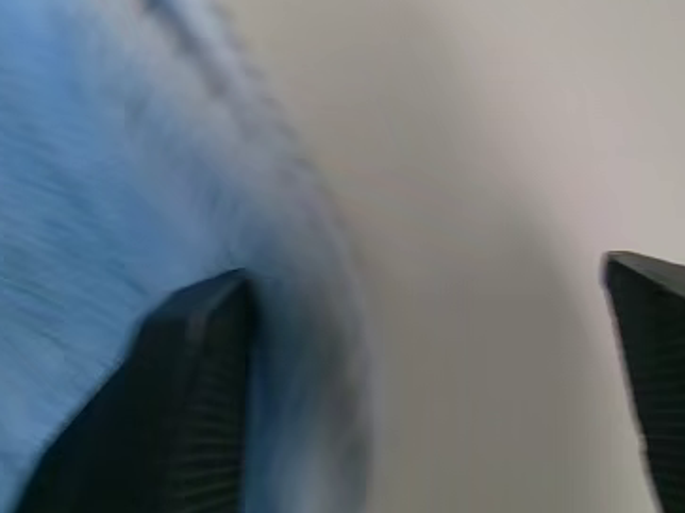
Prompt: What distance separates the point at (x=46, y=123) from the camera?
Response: 10 centimeters.

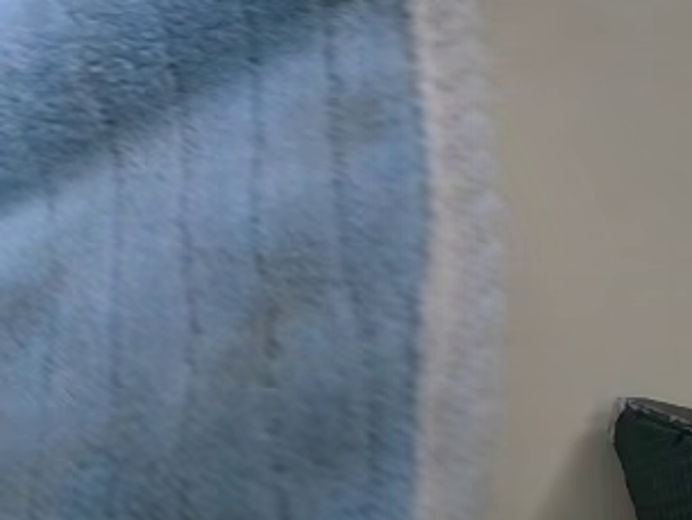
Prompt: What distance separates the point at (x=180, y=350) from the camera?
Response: 11 centimeters.

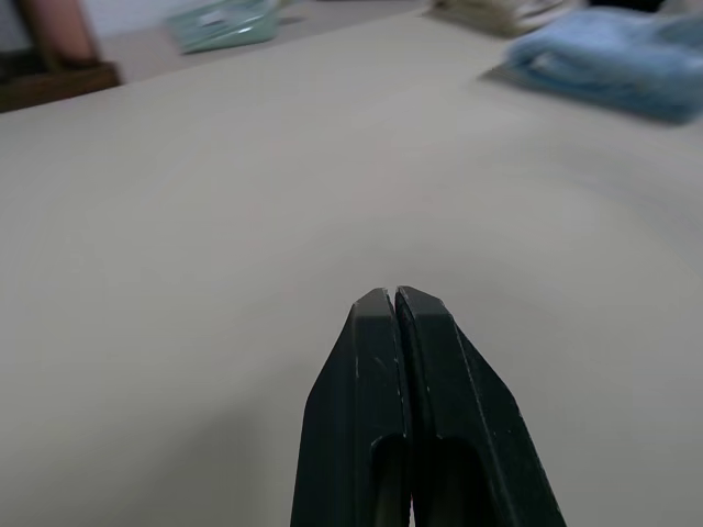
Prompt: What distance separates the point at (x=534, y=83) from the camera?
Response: 38 centimeters.

